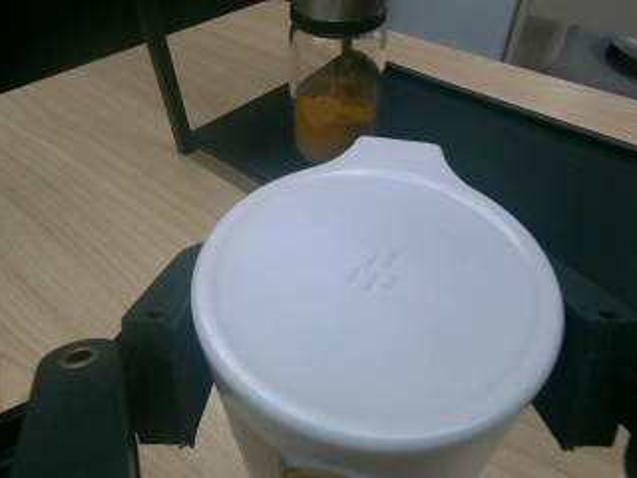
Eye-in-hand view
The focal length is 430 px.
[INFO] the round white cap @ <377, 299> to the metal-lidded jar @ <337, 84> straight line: 212 mm
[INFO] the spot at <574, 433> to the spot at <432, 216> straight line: 46 mm
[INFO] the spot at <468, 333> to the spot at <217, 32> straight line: 554 mm
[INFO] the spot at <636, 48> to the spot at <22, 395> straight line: 2343 mm
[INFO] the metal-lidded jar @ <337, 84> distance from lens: 259 mm
